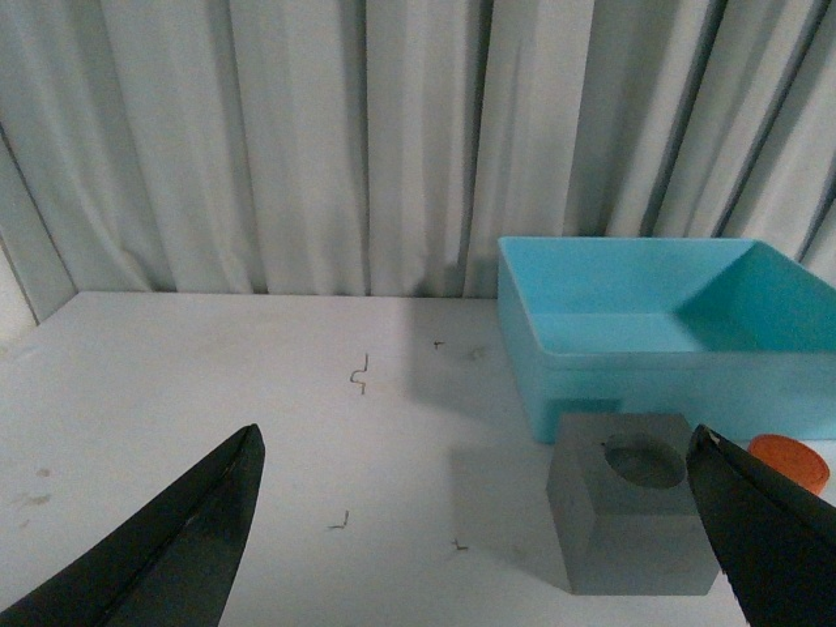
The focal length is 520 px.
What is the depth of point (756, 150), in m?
0.59
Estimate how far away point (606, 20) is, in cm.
51.2
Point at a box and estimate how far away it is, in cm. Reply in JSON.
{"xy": [631, 534], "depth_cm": 30.6}
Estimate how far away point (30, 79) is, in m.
0.51
